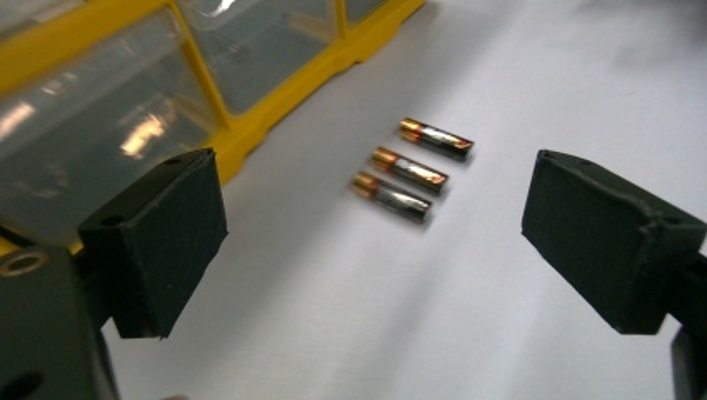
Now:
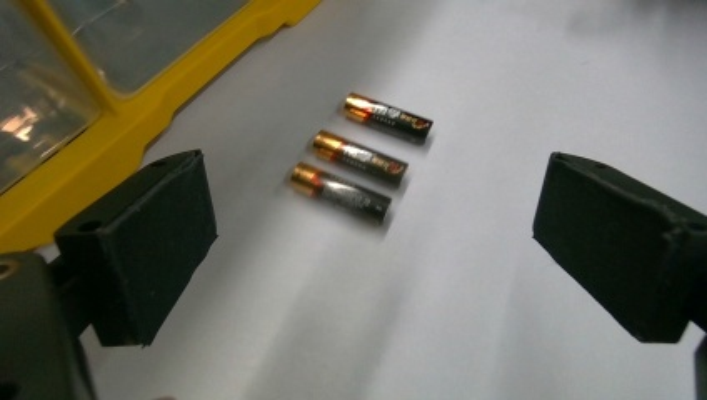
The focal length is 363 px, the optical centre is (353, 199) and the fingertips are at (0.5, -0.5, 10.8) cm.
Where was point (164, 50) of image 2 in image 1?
[264, 83]
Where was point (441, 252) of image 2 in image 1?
[471, 249]
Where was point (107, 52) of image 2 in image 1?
[225, 84]
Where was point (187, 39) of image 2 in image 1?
[281, 74]
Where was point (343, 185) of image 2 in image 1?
[392, 190]
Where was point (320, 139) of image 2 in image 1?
[378, 153]
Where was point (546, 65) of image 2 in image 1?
[588, 96]
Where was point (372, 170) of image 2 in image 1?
[418, 180]
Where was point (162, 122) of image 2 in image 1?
[258, 137]
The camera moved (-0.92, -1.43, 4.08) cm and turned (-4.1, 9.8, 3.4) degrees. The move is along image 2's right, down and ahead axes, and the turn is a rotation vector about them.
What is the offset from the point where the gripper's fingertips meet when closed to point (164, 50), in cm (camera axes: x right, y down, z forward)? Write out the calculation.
In image 1: (264, 83)
Lens distortion: small
Without the rotation = (264, 83) rotated by (4.1, -9.8, -3.4) degrees = (183, 53)
Shift in x = 183 - 164 = 19 px
Pixels from centre = 183 - 353 = -170 px
Depth = (focal length × move right - pixels from centre × move ahead) / shift = (363 × (-0.92) - (-170) × 4.08) / 19 = (-333.96 - (-693.6)) / 19 = 359.64 / 19 = 18.9 cm
Right of the camera ≈ -9.9 cm
Down from the camera ≈ -7.9 cm
From the fingertips = (right, down, depth) - fingertips = (-9.9, -7.9, 18.9) - (0.5, -0.5, 10.8) = (-10.4, -7.4, 8.1) cm
Between the fingers? no
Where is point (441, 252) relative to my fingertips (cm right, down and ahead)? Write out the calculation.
In image 1: (471, 249)
Lens distortion: small
Without the rotation = (471, 249) rotated by (4.1, -9.8, -3.4) degrees = (407, 216)
Shift in y = 216 - 252 = -36 px
Pixels from centre = 216 - 199 = 17 px
Depth = (focal length × move down - pixels from centre × move ahead) / shift = (363 × (-1.43) - 17 × 4.08) / (-36) = (-519.09 - 69.36) / (-36) = -588.45 / (-36) = 16.3 cm
Right of the camera = (x - centre x) × depth / focal length = (441 - 353) × 16.3 / 363 = 4.0 cm
Down from the camera = (y - centre y) × depth / focal length = (252 - 199) × 16.3 / 363 = 2.4 cm
From the fingertips = (right, down, depth) - fingertips = (4.0, 2.4, 16.3) - (0.5, -0.5, 10.8) = (3.5, 2.9, 5.5) cm
Between the fingers? no
